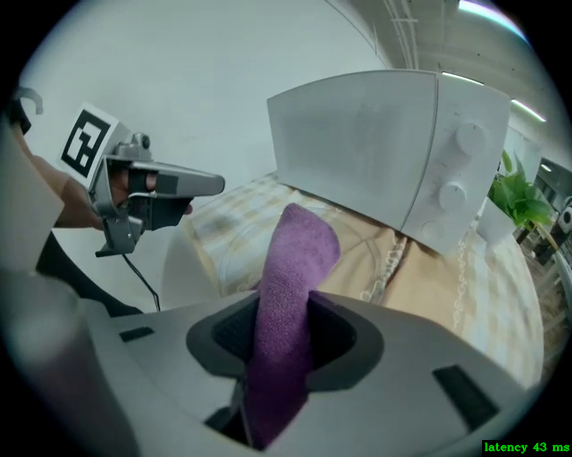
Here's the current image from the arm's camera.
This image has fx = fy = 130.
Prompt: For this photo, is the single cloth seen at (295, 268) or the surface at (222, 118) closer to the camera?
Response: the single cloth seen at (295, 268)

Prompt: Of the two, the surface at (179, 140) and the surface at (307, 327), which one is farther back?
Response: the surface at (179, 140)

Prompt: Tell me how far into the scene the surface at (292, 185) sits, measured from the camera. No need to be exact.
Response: 382 millimeters

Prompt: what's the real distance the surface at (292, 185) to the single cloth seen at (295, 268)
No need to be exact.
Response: 330 millimeters

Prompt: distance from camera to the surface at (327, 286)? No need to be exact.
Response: 159 millimeters

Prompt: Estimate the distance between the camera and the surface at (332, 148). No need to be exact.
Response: 228 millimeters

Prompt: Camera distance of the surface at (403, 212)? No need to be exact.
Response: 179 millimeters

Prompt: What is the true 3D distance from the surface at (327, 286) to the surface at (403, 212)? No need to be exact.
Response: 172 millimeters

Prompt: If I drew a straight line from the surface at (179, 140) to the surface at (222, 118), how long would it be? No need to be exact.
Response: 186 millimeters

